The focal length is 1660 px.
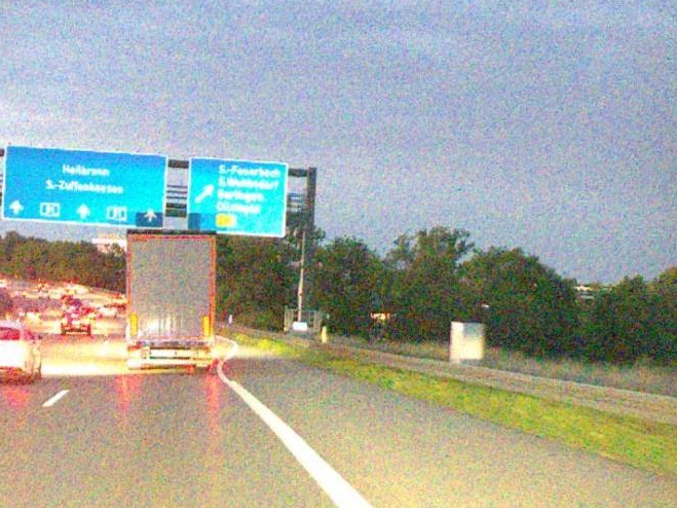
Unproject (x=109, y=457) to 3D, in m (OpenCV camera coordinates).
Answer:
(-2.63, 2.22, 18.83)

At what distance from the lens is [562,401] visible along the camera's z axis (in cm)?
2568

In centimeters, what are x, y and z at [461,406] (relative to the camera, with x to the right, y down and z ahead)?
(225, 268, 3060)

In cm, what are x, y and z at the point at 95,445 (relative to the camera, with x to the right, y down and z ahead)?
(-304, 228, 2054)

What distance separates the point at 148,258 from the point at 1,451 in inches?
1049

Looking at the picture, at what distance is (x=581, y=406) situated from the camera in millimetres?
23891

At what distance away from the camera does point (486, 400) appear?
94.5ft

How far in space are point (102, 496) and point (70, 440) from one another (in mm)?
6969

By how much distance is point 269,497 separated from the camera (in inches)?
580

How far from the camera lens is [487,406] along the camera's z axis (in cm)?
2872

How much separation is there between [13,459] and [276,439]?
4353 millimetres

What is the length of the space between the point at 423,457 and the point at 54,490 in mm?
5635

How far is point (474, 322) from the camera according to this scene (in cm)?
3888

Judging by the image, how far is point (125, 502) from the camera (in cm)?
1417

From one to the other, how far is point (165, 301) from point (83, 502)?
1252 inches

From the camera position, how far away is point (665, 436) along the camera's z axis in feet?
64.5

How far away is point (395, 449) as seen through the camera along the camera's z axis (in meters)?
20.1
